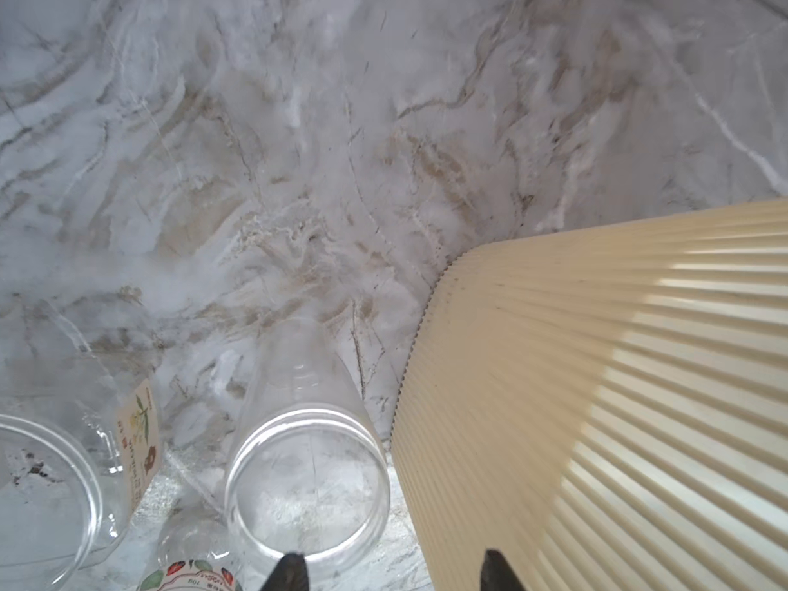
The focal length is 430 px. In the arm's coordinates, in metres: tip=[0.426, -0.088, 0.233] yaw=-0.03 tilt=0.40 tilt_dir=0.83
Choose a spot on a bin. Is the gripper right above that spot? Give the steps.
Bin: pixel (658, 394)
Spot straight below the gripper: (314, 351)
Error right in the image ≈ 0.072 m
Error up in the image ≈ 0.030 m, ignoring height (the point only appears below the landing spot because of the viewpoint)
Image right, in the arm's axes = (cos(yaw), sin(yaw)) = (cos(-0.03), sin(-0.03)) = (1.000, -0.030)
Image up, in the arm's axes = (-sin(yaw), cos(yaw)) = (0.030, 1.000)
Move = error right × image right + error up × image up = 0.072 × (1.000, -0.030) + 0.030 × (0.030, 1.000) = (0.073, 0.028) m
New position = tip + move = (0.426, -0.088) + (0.073, 0.028) = (0.499, -0.060) m
Distance to move = √(0.073² + 0.028²) = 0.078 m
Lined up (within 0.02 m)? 0.078 ≥ 0.02, so no
